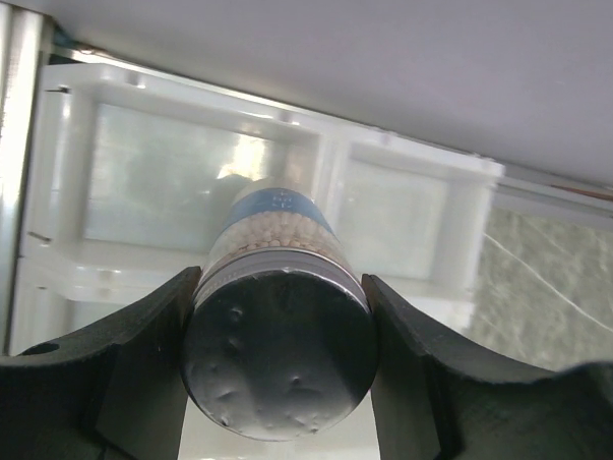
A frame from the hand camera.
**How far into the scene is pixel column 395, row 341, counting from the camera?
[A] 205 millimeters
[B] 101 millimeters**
B

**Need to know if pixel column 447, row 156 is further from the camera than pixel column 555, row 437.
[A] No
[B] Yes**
B

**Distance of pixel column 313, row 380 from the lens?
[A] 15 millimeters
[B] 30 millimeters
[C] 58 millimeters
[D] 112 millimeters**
D

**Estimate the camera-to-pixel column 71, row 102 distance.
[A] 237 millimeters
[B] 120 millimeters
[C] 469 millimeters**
A

